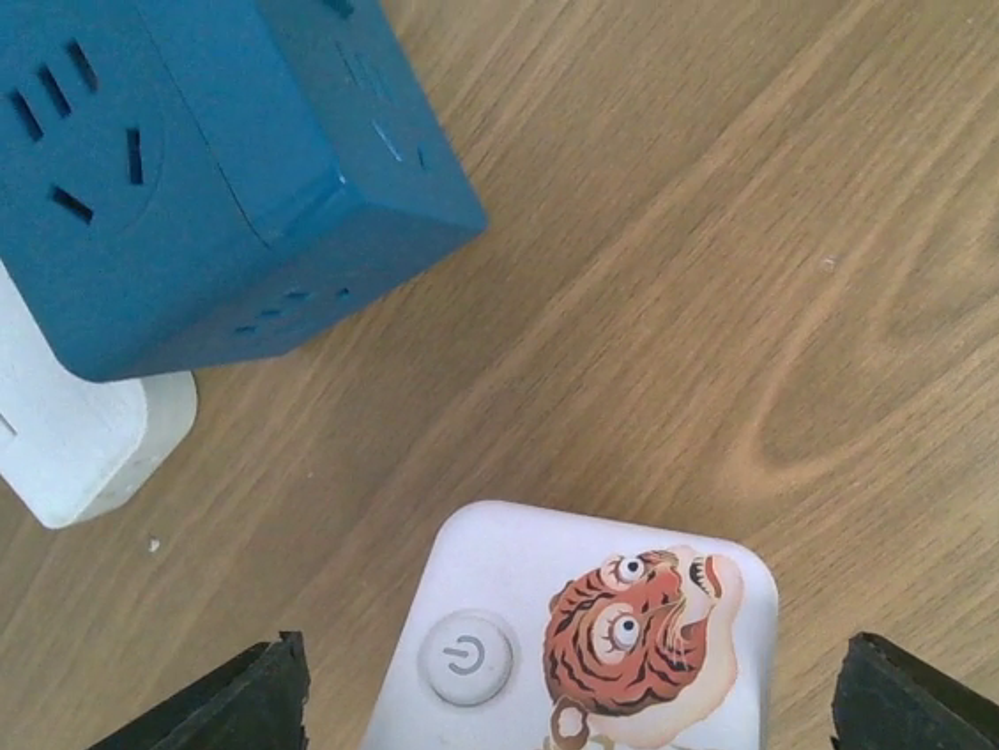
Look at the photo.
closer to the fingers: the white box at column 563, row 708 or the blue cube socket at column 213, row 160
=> The white box.
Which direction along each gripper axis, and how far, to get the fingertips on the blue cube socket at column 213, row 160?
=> 0.049 m left, 0.065 m up, 0.030 m forward.
